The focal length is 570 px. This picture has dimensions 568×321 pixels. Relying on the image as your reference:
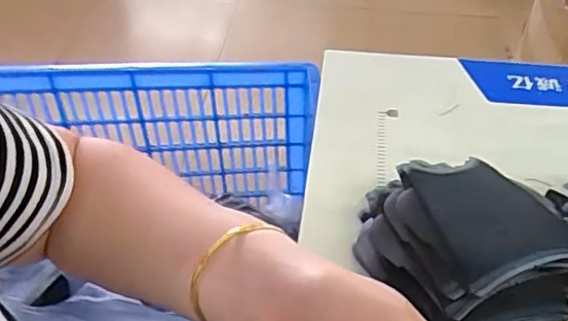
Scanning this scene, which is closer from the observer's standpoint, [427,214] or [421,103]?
[427,214]

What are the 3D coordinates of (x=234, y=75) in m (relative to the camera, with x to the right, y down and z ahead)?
(-0.072, -0.128, 0.875)

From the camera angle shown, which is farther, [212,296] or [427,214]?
[427,214]

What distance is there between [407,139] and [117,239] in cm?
26.9

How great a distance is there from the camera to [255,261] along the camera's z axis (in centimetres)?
28.9

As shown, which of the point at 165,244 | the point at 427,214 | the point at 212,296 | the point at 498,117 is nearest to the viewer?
the point at 212,296

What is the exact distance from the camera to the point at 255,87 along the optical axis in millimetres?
889

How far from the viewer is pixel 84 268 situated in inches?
15.45

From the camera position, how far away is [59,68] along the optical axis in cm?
85.6

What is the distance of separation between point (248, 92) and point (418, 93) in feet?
1.241

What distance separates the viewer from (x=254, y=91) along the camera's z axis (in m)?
0.893

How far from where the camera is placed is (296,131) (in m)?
0.941

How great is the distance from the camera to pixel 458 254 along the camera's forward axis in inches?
14.06

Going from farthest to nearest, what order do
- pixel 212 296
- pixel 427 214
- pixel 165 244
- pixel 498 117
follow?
pixel 498 117 → pixel 427 214 → pixel 165 244 → pixel 212 296

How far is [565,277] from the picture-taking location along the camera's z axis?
0.374 meters

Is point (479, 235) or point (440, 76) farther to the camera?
point (440, 76)

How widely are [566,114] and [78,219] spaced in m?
0.457

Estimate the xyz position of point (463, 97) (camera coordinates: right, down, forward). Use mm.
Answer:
(186, -66, 573)

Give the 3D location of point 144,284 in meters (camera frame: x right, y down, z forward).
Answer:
(-0.081, 0.073, 0.356)

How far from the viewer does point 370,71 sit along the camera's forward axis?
60.3cm

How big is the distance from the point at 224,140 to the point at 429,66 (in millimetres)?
440

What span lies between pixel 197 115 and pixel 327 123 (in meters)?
0.417

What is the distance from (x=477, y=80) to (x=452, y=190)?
23.7 centimetres
